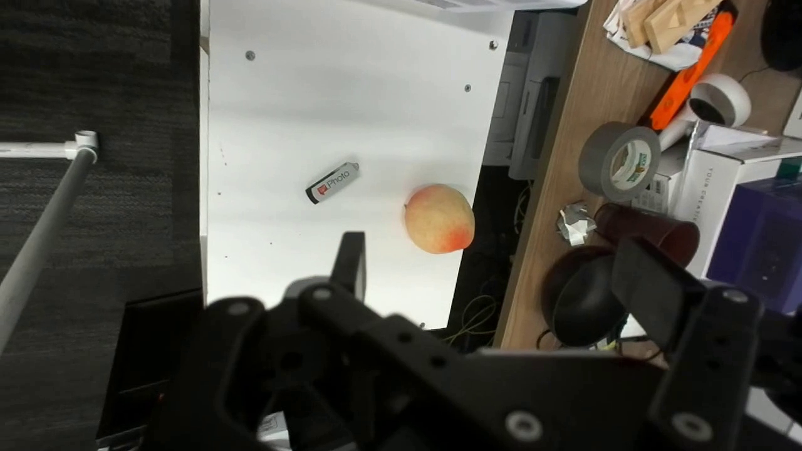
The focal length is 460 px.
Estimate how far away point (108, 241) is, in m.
1.142
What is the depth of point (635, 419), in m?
0.078
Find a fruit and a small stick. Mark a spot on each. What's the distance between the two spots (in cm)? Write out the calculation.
Fruit: pixel (440, 219), depth: about 46.7 cm
Small stick: pixel (333, 181), depth: about 46.3 cm
Difference in the image plane: about 11.5 cm
Depth difference = 46.7 - 46.3 = 0.4 cm
Straight-line distance = sqrt(difference in the image plane^2 + depth difference^2) = sqrt(11.5^2 + 0.4^2) = 11.5 cm
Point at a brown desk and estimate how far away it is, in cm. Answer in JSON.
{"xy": [585, 87], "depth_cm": 65.4}
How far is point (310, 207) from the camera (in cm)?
47.2
